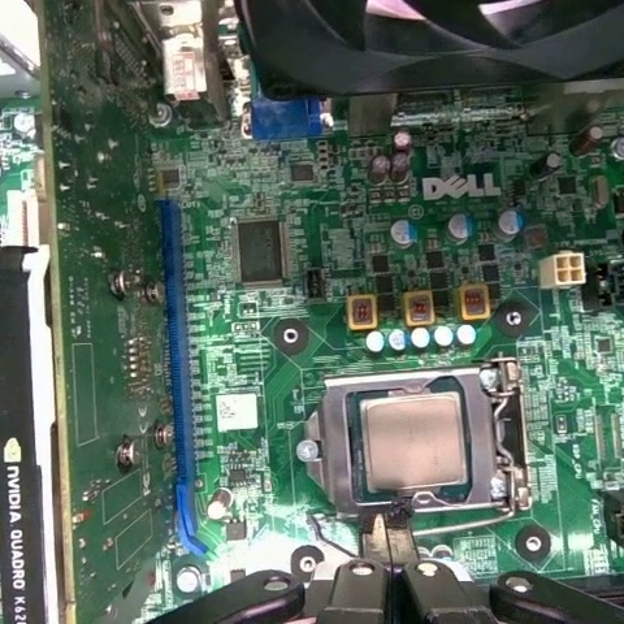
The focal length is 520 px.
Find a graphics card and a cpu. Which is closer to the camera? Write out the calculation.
Graphics card: at (5, 430), depth: about 10.0 cm
Cpu: at (414, 443), depth: about 16.6 cm
Depths: 10.0 < 16.6
Closer: graphics card
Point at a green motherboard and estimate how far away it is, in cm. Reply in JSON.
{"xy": [325, 195], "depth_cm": 17.4}
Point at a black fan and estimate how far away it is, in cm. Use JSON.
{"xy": [454, 39], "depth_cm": 11.6}
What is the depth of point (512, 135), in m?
0.177
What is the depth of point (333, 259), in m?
0.173
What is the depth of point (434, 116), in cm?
17.7
